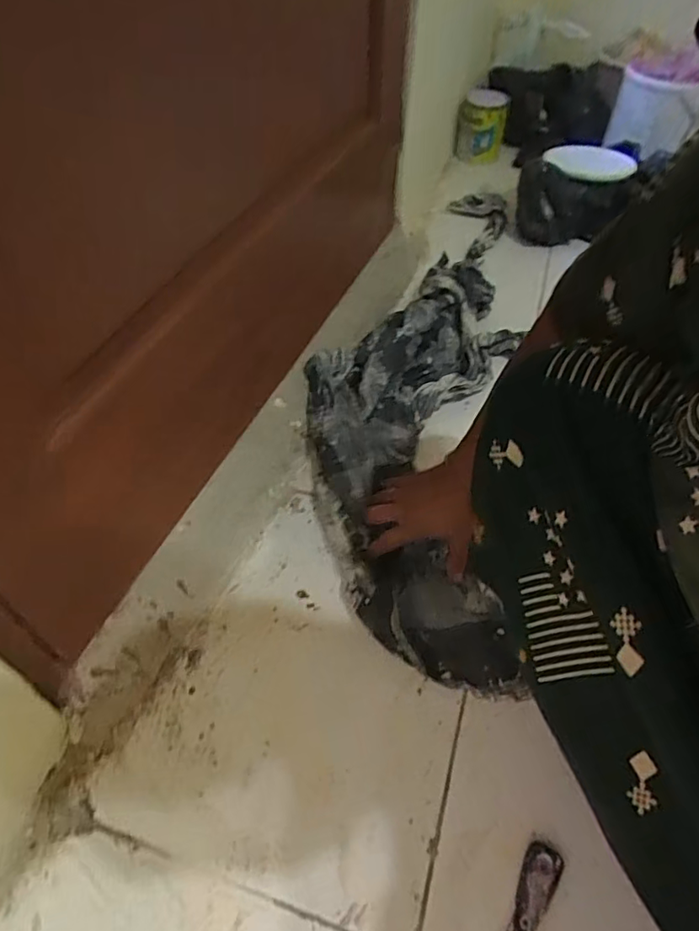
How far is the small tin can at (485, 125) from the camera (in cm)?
130.4
